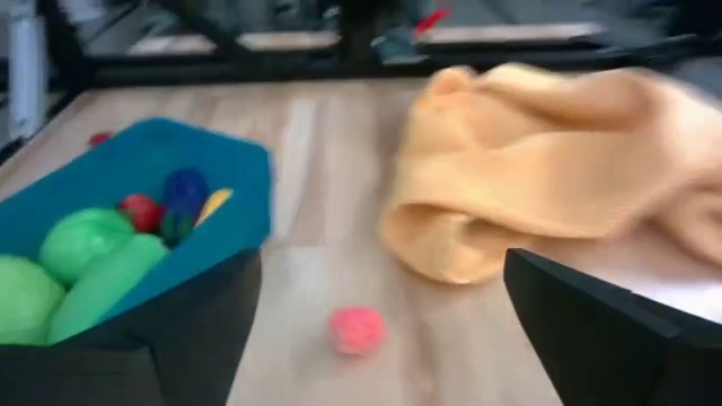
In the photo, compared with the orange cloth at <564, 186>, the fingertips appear lower.
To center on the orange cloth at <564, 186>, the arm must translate right.
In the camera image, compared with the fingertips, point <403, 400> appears lower.
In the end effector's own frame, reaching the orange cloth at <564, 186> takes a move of 14.8 cm to the right, 3.3 cm down and 17.3 cm forward.
